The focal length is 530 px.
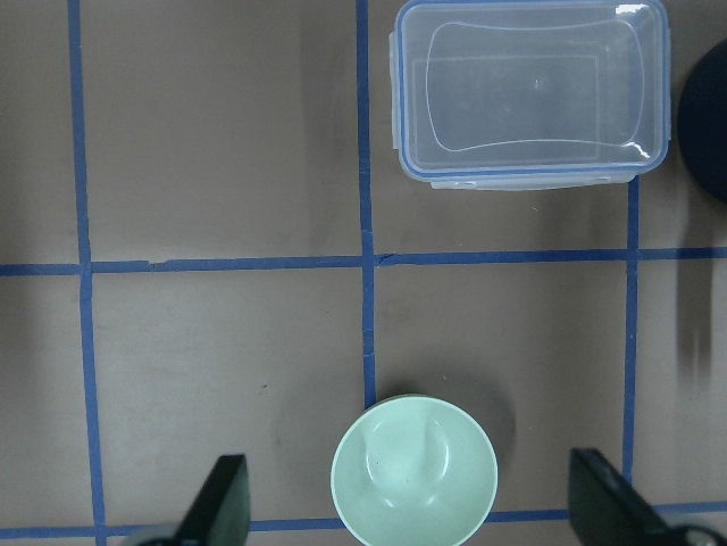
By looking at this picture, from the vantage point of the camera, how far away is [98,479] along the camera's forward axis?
1.542ft

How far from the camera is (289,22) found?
17.58 inches

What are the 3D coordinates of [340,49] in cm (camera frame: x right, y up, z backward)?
(-2.6, 18.8, -45.0)

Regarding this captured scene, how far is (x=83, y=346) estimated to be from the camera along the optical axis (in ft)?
1.51

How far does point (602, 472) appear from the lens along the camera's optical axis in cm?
12.9

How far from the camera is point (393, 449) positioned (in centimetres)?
47.1

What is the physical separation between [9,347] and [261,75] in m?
0.32

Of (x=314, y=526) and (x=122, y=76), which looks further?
(x=314, y=526)

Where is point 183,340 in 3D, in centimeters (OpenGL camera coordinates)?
(-16.5, -6.3, -46.3)

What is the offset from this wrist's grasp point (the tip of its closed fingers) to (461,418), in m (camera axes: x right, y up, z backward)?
(0.065, -0.063, -0.276)

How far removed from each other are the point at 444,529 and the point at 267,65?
423mm

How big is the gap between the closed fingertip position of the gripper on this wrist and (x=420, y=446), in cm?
32.9

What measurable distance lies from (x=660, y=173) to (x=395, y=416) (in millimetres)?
320

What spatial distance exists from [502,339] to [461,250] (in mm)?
89

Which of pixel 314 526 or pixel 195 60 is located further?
pixel 314 526

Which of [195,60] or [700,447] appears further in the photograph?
[700,447]

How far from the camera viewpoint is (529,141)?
0.39 metres

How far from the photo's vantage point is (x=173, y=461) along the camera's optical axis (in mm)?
471

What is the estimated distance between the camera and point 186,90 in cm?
44.8

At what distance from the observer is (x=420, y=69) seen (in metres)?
0.38

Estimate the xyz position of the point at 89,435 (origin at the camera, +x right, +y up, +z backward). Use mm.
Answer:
(-251, -148, -467)

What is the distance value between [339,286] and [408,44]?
204mm

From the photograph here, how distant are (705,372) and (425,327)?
0.26 meters

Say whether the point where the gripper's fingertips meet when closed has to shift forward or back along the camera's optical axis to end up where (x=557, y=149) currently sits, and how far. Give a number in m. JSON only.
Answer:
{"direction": "forward", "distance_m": 0.230}

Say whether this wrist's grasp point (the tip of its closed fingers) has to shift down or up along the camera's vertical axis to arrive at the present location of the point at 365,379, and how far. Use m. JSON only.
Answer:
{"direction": "down", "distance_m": 0.039}
